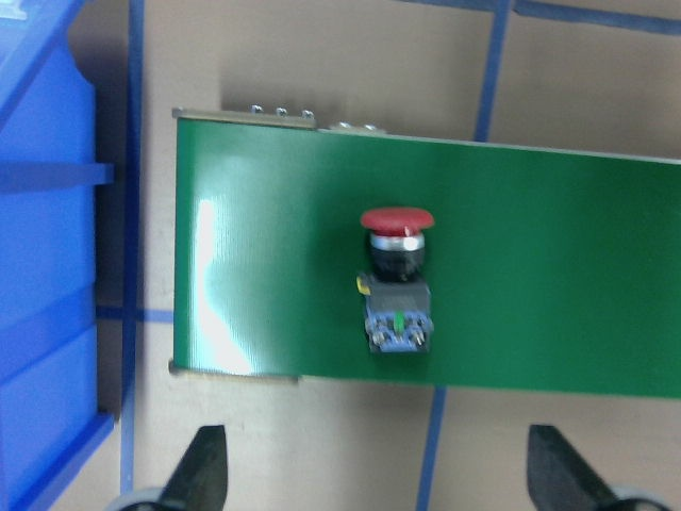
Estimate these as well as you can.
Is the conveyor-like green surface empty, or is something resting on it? Something is on it
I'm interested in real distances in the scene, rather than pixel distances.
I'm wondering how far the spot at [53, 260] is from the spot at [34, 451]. 11.4 centimeters
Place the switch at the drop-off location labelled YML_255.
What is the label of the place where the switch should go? The switch should go to the location labelled YML_255.
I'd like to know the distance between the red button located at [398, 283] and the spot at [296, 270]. 6.1 centimeters
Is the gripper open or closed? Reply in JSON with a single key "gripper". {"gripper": "open"}
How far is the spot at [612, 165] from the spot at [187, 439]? 35.6 centimeters
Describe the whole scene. A push-button switch with a red mushroom-shaped top lies on a shiny green strip with metal edges. Beneath the strip is a pale tiled floor with blue lines, and a bright blue plastic object stands along the left side. Two dark gripper fingers are visible at the bottom of the view.
